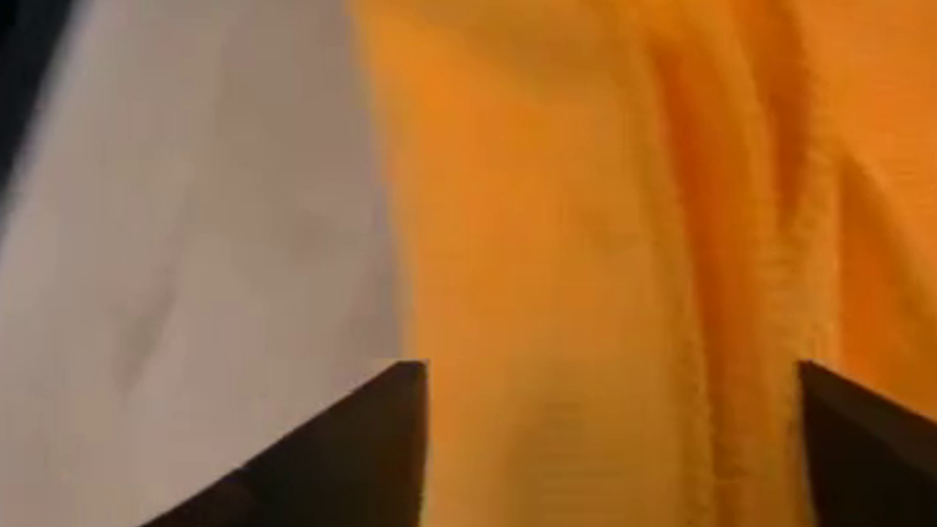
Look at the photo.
How far left or right of the fingertips is the orange towel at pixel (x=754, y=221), in mm? Right 23 mm
how far do I still have to push forward to be even with the orange towel
(Unit: mm) 28 mm
